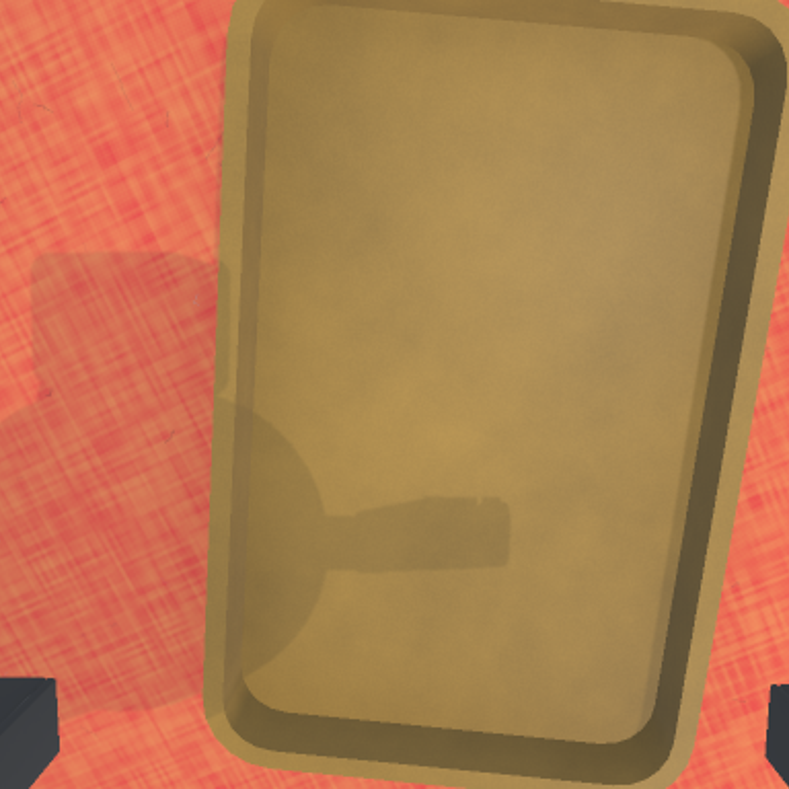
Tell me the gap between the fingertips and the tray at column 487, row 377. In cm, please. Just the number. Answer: 13.9
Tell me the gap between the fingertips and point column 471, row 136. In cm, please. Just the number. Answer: 16.7
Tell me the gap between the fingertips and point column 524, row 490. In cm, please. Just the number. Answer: 14.0
